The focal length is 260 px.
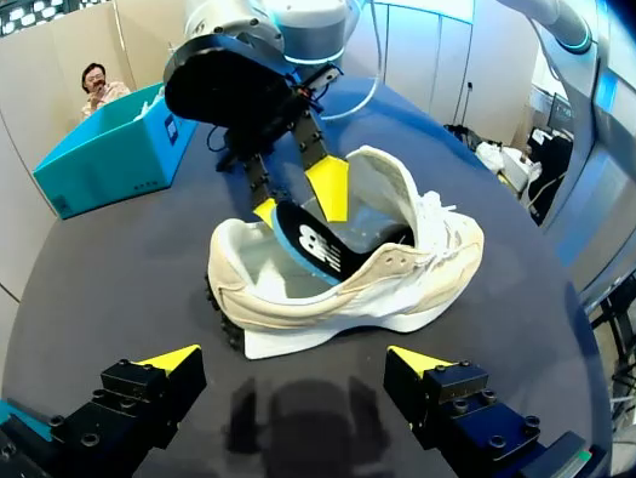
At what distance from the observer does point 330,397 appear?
7.53 inches

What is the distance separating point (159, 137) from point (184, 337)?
329 millimetres

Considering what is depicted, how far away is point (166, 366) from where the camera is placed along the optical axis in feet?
0.219

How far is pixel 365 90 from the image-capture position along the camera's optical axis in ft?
2.506

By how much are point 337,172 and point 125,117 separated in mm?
755

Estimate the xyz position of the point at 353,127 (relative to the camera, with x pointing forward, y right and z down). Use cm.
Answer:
(53.3, 8.2, -24.8)

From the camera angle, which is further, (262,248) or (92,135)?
(92,135)

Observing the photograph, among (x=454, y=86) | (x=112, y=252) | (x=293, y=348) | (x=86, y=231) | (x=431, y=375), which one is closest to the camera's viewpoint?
(x=431, y=375)

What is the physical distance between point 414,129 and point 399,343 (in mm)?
517

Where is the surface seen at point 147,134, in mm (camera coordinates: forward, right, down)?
(306, -257, -167)

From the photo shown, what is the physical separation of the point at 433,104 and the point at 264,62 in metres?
2.432

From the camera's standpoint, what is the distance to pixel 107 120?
19.92 inches

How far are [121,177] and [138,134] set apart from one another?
96 mm

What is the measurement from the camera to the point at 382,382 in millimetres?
200

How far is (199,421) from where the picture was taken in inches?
6.54

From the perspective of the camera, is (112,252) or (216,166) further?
(216,166)

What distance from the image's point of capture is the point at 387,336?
0.754 feet

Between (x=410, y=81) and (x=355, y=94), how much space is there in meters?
1.613

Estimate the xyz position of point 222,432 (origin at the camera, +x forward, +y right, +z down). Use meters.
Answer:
(0.162, -0.079, 0.166)

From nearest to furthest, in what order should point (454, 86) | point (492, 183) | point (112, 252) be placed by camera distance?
point (112, 252) < point (492, 183) < point (454, 86)

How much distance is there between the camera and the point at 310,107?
172 millimetres

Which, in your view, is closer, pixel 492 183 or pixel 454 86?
pixel 492 183

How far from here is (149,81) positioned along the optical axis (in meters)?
1.832
